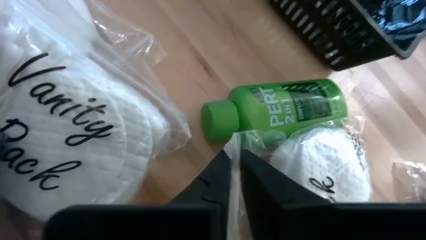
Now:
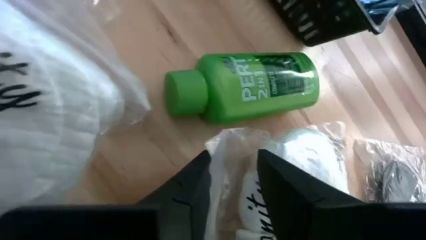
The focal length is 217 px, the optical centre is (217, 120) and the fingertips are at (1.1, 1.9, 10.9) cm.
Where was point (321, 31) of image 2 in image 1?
[345, 57]
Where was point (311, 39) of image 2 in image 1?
[338, 64]
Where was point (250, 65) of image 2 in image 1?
[277, 94]
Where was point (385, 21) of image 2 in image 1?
[411, 46]
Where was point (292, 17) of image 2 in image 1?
[317, 45]
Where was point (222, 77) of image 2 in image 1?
[252, 106]
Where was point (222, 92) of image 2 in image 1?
[252, 119]
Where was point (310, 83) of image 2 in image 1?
[337, 108]
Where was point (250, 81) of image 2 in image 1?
[277, 108]
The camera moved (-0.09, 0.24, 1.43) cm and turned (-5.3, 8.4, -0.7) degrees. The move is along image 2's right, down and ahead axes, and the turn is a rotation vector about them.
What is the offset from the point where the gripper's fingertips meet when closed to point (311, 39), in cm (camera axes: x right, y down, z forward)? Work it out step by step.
Match in image 1: (338, 64)
Lens distortion: small
With the camera's turn undone = (338, 64) rotated by (5.3, -8.4, 0.7) degrees = (303, 48)
Parallax in y = 48 - 39 = 9 px, too small to triangulate
Depth ~ 16.6 cm
Right of the camera = (x - centre x) * depth / focal length = (311 - 217) * 16.6 / 217 = 7.2 cm
Down from the camera = (y - centre y) * depth / focal length = (39 - 120) * 16.6 / 217 = -6.2 cm
Offset = (right, down, depth) - fingertips = (7.2, -6.2, 16.6) - (1.1, 1.9, 10.9) = (6.1, -8.1, 5.7) cm
If I closed now, would that point be between the fingertips? no
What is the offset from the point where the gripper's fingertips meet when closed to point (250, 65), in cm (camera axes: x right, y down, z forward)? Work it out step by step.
Match in image 1: (277, 94)
Lens distortion: small
With the camera's turn undone = (277, 94) rotated by (5.3, -8.4, 0.7) degrees = (245, 75)
Parallax in y = 75 - 65 = 10 px
Pixels from centre = 75 - 120 = -45 px
Depth = (focal length * move down - pixels from centre * move ahead) / parallax = (217 * 0.24 - (-45) * 1.43) / 10 = (52.08 - (-64.35)) / 10 = 116.43 / 10 = 11.6 cm
Right of the camera = (x - centre x) * depth / focal length = (250 - 217) * 11.6 / 217 = 1.8 cm
Down from the camera = (y - centre y) * depth / focal length = (65 - 120) * 11.6 / 217 = -2.9 cm
Offset = (right, down, depth) - fingertips = (1.8, -2.9, 11.6) - (1.1, 1.9, 10.9) = (0.7, -4.8, 0.7) cm
If I closed now, would that point be between the fingertips? no
